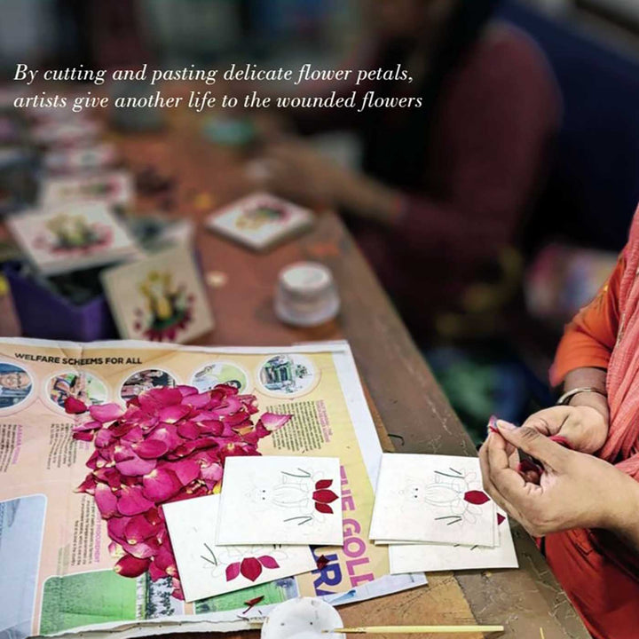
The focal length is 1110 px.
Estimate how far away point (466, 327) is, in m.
2.199
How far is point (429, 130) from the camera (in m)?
2.108
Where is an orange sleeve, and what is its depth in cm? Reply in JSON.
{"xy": [591, 331], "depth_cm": 130.7}
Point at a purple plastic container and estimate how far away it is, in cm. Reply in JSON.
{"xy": [57, 311], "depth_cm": 139.6}
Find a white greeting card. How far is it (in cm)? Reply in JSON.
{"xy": [226, 559], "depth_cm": 111.9}
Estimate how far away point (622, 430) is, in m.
1.180
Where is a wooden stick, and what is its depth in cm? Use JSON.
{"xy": [418, 629], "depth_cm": 107.5}
